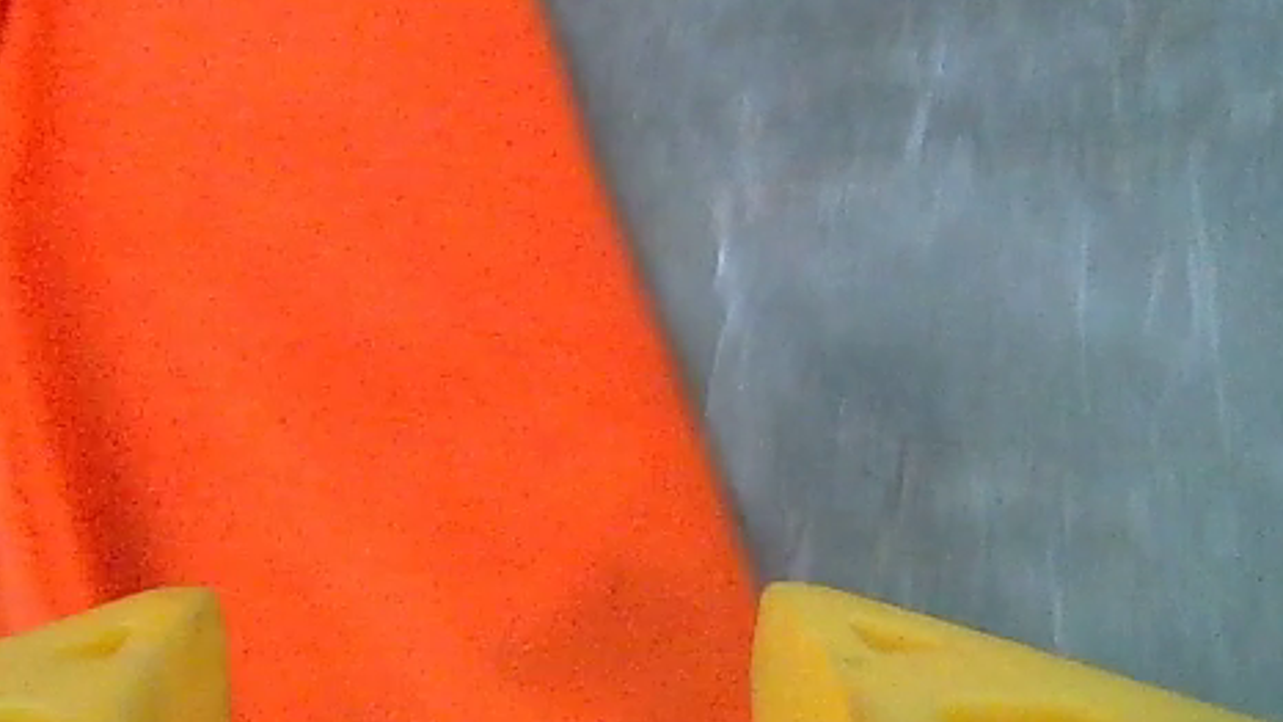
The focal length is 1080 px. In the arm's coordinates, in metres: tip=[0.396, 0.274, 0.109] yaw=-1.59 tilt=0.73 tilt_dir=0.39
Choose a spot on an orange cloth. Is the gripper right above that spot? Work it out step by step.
Orange cloth: pixel (227, 254)
Going straight down, the gripper lands at: (664, 553)
Error right in the image: about -0.078 m
Error up in the image: about 0.053 m
Image right, in the arm's axes = (cos(yaw), sin(yaw)) = (cos(-1.59), sin(-1.59)) = (-0.019, -1.000)
Image up, in the arm's axes = (-sin(yaw), cos(yaw)) = (1.000, -0.019)
Move = error right * image right + error up * image up = -0.078 * (-0.019, -1.000) + 0.053 * (1.000, -0.019) = (0.054, 0.077) m
Goal = tip + move = (0.396, 0.274) + (0.054, 0.077) = (0.450, 0.351) m
Distance to move = sqrt(0.054^2 + 0.077^2) = 0.094 m
Lined up (within 0.02 m)? 0.094 >= 0.02, so no
